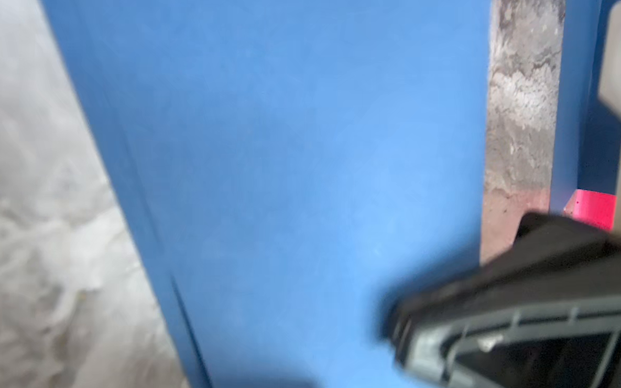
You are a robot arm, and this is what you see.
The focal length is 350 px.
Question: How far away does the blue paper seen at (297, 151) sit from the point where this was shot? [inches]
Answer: About 3.0 in

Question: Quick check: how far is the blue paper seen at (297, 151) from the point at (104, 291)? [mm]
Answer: About 42 mm

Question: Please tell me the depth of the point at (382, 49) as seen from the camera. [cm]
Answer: About 8.8 cm

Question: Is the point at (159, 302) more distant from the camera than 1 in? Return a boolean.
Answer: True

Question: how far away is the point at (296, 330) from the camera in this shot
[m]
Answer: About 0.080 m

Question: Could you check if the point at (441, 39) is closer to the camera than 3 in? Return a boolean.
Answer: False

